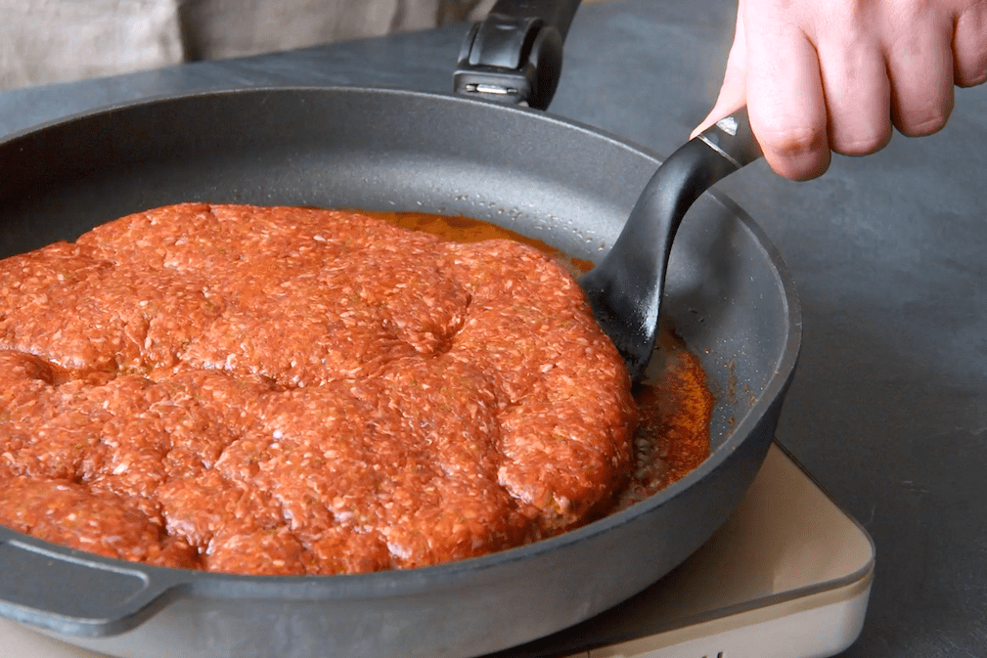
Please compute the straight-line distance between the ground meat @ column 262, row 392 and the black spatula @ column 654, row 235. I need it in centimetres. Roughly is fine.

about 14 cm

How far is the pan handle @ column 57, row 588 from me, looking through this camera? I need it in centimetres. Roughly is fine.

about 37 cm

